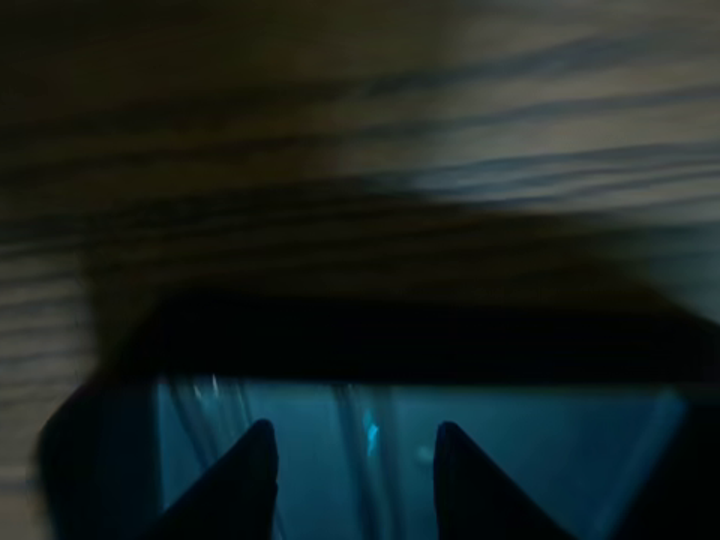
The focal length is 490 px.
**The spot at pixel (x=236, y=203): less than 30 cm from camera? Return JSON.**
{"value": true}

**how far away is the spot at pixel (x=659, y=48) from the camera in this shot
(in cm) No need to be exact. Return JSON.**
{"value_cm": 11}

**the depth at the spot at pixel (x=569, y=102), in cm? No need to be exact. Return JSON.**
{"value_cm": 11}

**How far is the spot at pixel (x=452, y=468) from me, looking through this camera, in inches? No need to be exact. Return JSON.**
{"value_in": 3}

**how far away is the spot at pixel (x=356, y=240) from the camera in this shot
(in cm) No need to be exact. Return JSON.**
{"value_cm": 12}

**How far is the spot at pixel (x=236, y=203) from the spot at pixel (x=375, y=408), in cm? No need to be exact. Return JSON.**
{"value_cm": 7}

